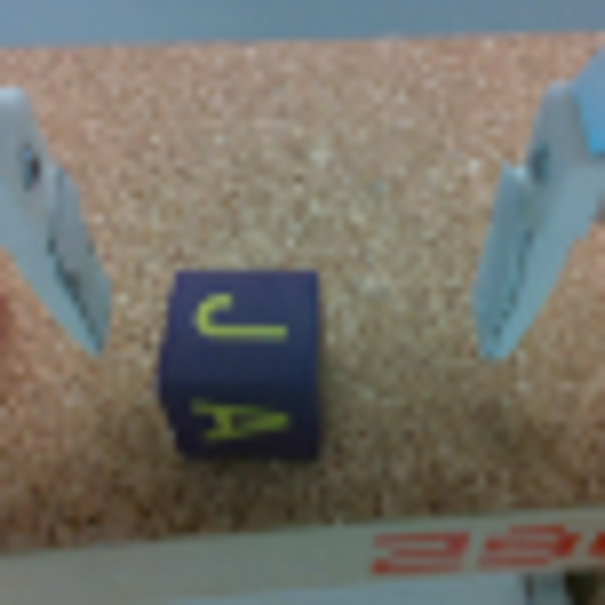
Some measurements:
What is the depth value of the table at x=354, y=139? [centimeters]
about 27.7 cm
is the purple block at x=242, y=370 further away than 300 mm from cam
no
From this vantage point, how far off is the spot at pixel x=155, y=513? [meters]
about 0.200 m
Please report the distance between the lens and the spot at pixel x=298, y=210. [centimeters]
about 25.8 cm
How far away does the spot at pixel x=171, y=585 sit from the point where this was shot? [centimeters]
about 21.4 cm
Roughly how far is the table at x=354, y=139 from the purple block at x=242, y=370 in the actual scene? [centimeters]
about 12.6 cm
